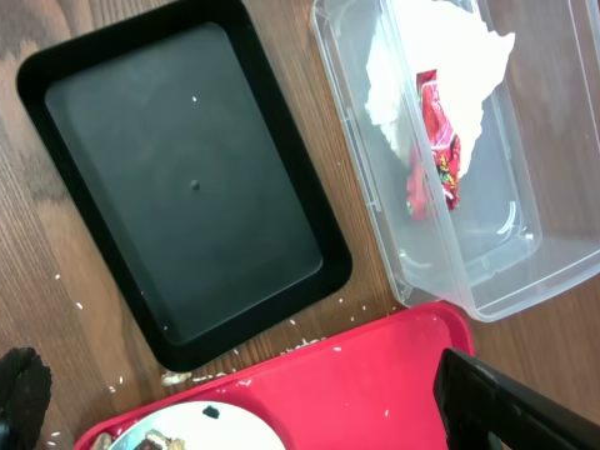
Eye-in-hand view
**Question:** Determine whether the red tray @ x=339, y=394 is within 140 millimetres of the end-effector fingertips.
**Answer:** no

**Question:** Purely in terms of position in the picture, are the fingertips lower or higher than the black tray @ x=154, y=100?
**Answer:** lower

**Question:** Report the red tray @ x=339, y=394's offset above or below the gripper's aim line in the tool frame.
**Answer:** down: 254 millimetres

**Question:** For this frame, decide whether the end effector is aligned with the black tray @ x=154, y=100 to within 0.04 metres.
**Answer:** no

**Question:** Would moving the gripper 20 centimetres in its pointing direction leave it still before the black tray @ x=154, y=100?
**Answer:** yes

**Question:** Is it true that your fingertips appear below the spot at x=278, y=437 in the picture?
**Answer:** no

